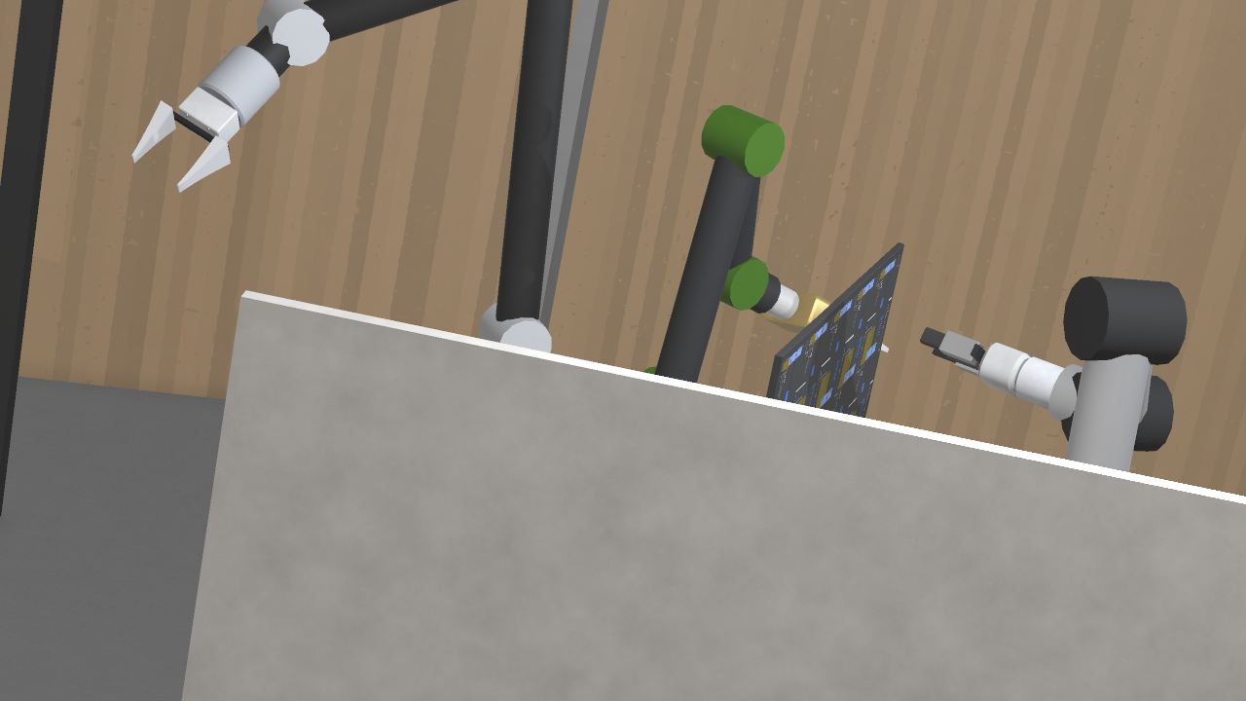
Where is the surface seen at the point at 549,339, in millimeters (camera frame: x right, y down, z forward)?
(-95, -14, 3478)

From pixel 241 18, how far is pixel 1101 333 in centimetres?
340.9

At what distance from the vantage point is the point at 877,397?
6419mm

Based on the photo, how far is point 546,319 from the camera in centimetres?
515.0

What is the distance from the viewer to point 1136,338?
9.182 feet

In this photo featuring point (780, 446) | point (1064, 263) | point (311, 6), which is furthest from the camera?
point (1064, 263)

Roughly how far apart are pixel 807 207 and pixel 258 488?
391.9cm

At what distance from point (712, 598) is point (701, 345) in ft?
3.13

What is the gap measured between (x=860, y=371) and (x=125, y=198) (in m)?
3.23

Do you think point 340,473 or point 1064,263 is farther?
point 1064,263

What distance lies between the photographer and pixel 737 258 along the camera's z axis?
3379 millimetres

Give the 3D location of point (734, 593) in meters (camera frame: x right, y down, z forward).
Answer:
(0.099, 0.216, 2.391)

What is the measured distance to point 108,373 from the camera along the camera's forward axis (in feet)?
19.93

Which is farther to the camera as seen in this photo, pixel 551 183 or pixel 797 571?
pixel 551 183

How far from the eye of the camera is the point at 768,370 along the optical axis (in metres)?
6.35

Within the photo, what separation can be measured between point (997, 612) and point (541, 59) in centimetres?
122.2

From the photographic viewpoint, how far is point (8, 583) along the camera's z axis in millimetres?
5023

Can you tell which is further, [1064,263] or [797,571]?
[1064,263]

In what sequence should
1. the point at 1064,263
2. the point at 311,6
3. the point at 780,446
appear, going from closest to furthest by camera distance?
the point at 780,446
the point at 311,6
the point at 1064,263

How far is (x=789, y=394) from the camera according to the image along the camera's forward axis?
2693 mm

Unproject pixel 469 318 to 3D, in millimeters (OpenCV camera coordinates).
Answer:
(-352, -73, 6176)

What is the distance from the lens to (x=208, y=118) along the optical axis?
10.715ft

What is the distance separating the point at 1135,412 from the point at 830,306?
0.34 metres
